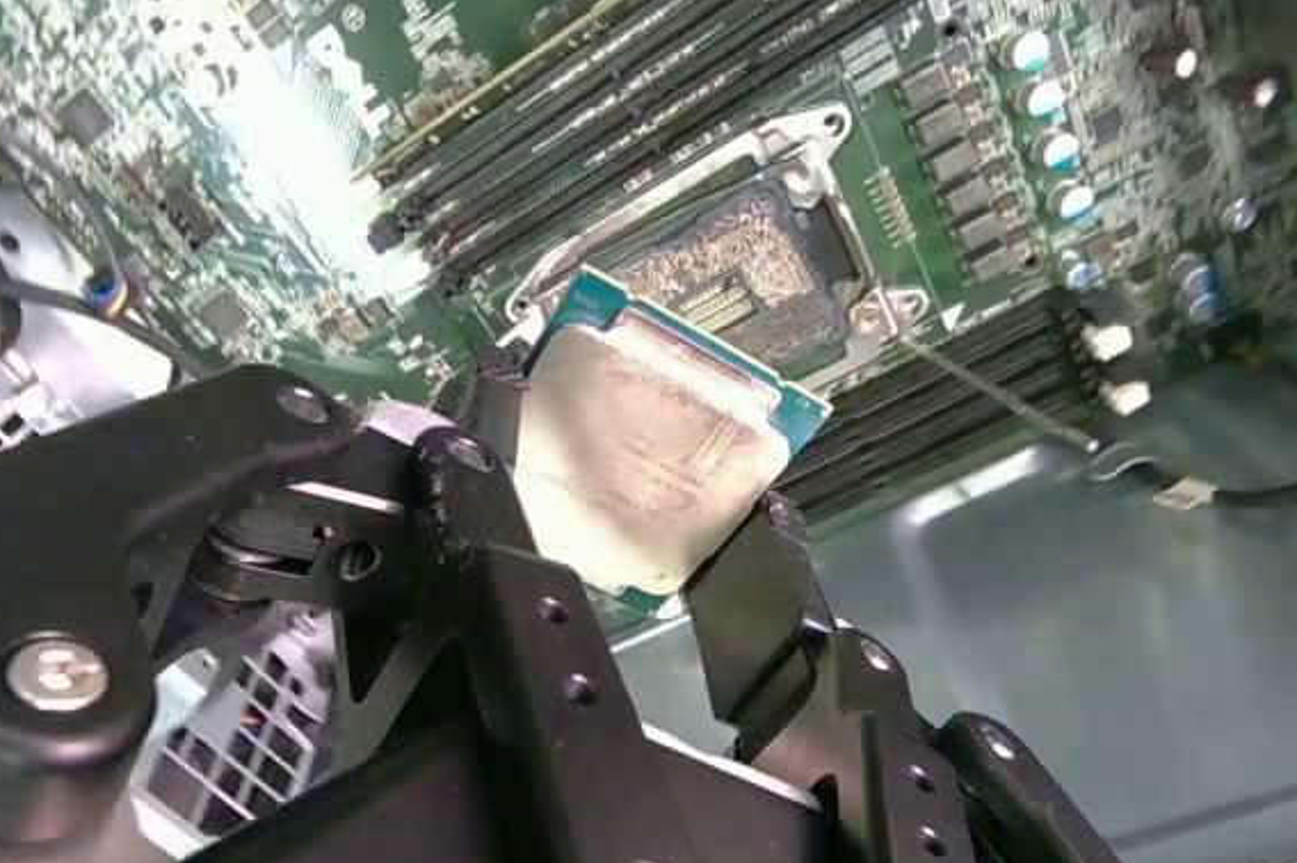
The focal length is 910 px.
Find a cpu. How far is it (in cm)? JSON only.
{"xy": [642, 448], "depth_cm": 14.4}
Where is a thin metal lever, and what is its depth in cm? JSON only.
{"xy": [980, 389], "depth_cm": 26.6}
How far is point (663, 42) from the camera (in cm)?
21.5
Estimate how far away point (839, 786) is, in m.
0.095
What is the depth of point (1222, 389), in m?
0.253
